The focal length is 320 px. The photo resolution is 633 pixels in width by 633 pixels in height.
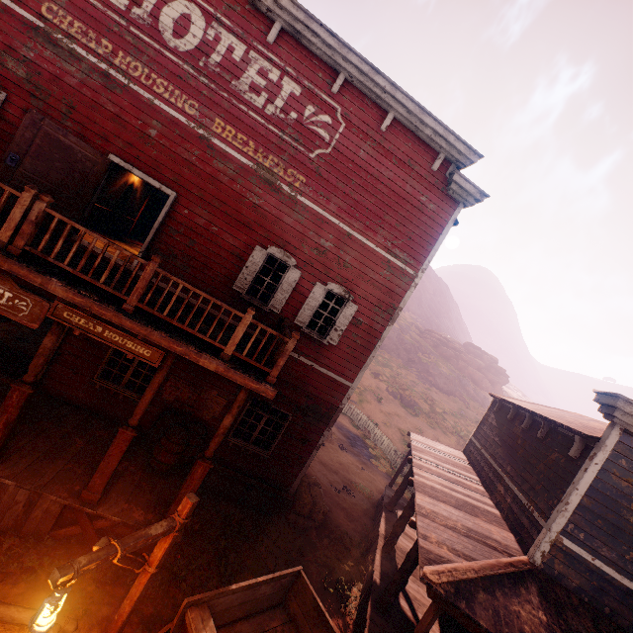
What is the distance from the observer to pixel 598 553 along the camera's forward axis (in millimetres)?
6312

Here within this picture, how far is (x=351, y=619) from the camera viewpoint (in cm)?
827

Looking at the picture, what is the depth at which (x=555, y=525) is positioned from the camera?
21.4 feet

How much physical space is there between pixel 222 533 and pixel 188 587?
184cm

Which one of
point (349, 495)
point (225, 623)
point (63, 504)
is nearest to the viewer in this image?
point (225, 623)

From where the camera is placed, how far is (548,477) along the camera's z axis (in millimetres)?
7531

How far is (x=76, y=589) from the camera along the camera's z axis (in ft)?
18.8

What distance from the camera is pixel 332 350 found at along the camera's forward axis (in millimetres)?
9719

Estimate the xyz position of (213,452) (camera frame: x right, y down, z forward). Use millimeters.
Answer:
(-2202, 2897, 6742)

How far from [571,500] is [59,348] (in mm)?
12496

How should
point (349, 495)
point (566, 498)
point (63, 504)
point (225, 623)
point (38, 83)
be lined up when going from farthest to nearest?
point (349, 495) > point (38, 83) > point (566, 498) > point (63, 504) > point (225, 623)

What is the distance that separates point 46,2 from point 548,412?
17.0m

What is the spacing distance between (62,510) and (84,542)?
861mm

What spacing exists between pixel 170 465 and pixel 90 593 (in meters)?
2.60

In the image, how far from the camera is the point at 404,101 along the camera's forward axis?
8742 millimetres

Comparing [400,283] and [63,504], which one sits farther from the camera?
[400,283]

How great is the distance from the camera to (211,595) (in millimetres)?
5246

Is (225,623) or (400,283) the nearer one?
(225,623)

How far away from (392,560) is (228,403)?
700cm

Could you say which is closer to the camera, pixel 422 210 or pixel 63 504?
pixel 63 504

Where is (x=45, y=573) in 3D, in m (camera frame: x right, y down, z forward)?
(-4.89, 4.64, 5.73)

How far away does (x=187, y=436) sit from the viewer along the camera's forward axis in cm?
830

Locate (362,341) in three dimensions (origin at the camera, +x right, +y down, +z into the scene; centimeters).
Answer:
(143, 79, 986)
